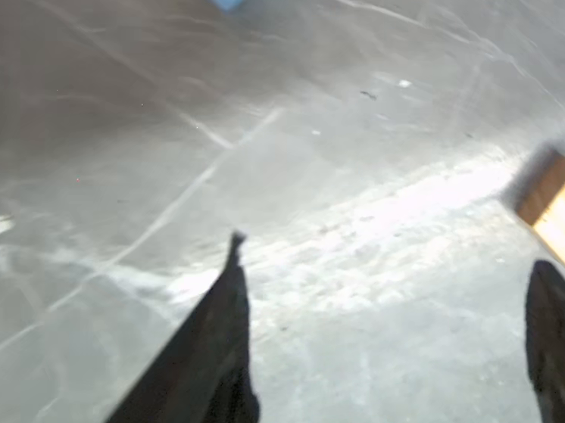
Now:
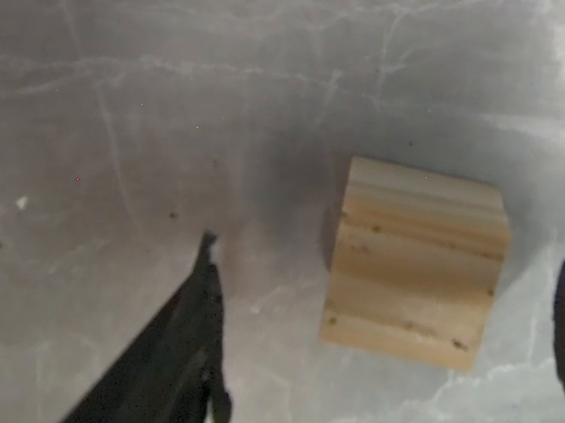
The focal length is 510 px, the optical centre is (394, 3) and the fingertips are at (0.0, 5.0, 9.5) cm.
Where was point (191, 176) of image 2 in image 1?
[491, 122]
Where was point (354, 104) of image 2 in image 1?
out of view
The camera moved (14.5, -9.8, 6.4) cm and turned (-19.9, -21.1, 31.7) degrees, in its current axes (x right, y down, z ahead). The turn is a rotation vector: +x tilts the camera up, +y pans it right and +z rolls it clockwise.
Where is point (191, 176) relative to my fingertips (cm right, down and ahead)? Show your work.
Match in image 1: (491, 122)
Lens distortion: small
Corrected for the turn = (491, 122) rotated by (19.9, 21.1, -31.7) degrees = (710, -184)
Disparity in x = 710 - 191 = 519 px
Pixels from centre = 710 - 394 = 316 px
Depth = (focal length * move right - pixels from centre * move ahead) / disparity = (510 * 14.5 - 316 * 6.4) / 519 = (7395 - 2022.4) / 519 = 5372.6 / 519 = 10.4 cm
Right of the camera: about -4.1 cm
Down from the camera: about 3.3 cm
From the fingertips = (right, down, depth) - fingertips = (-4.1, 3.3, 10.4) - (0.0, 5.0, 9.5) = (-4.1, -1.7, 0.9) cm
Would the fingertips close on that exact spot? no
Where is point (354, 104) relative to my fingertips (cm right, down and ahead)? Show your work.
Match in image 1: out of view, so can't triangulate
Depth by eye: about 9.9 cm
Right of the camera = (x - centre x) * depth / focal length = (354 - 394) * 9.9 / 510 = -0.8 cm
Down from the camera = (y - centre y) * depth / focal length = (104 - 3) * 9.9 / 510 = 2.0 cm
From the fingertips = (right, down, depth) - fingertips = (-0.8, 2.0, 9.9) - (0.0, 5.0, 9.5) = (-0.8, -3.0, 0.4) cm
Would the fingertips close on that exact spot? no
